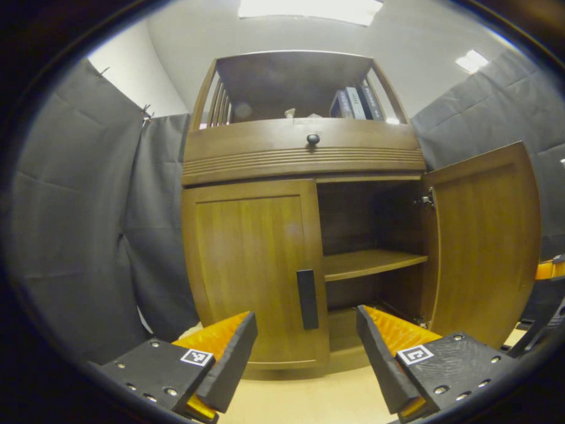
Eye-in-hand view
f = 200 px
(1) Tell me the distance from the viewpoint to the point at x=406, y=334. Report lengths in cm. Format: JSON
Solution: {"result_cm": 7.5}
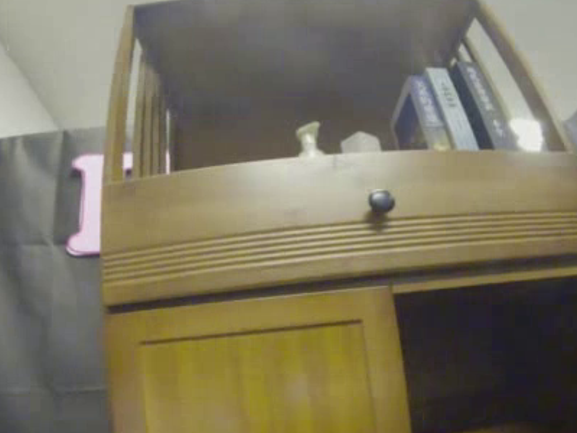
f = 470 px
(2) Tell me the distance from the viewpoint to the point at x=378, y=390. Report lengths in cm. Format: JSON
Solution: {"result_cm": 29.1}
